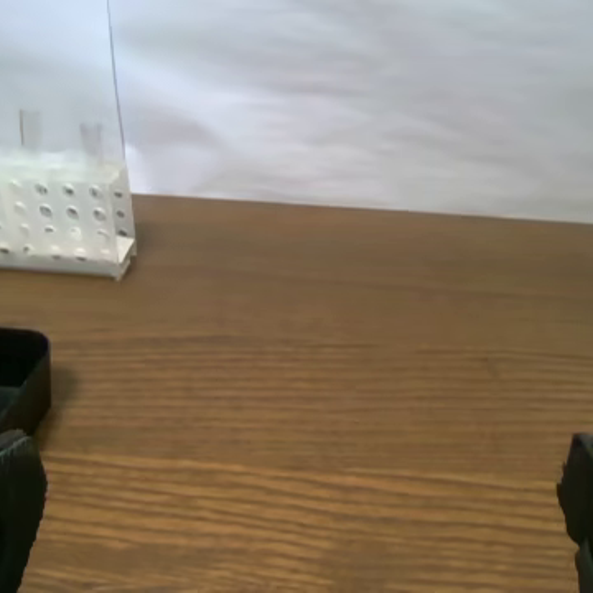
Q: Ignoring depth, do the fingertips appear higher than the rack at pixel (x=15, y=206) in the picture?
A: no
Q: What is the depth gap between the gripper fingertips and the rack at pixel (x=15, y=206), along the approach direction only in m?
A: 0.322 m
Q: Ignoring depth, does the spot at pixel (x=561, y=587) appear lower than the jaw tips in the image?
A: yes
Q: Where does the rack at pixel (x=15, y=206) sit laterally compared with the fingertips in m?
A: left by 0.255 m
